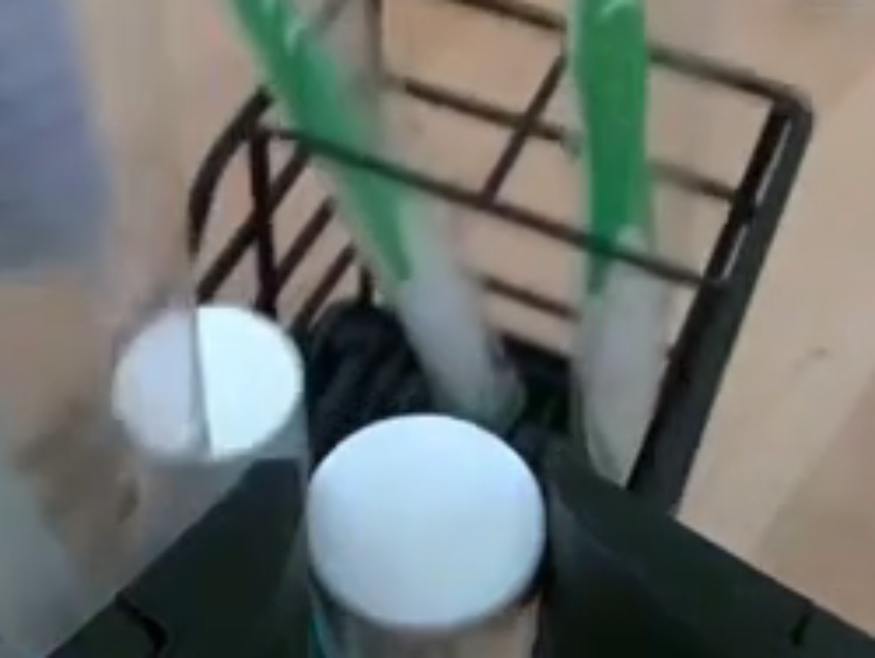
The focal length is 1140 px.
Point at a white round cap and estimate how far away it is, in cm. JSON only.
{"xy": [428, 523], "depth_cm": 10.1}
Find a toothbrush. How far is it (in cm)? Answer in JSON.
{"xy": [624, 309], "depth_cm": 17.6}
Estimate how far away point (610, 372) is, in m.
0.178
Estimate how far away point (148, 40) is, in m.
0.311
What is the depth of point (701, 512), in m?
0.234
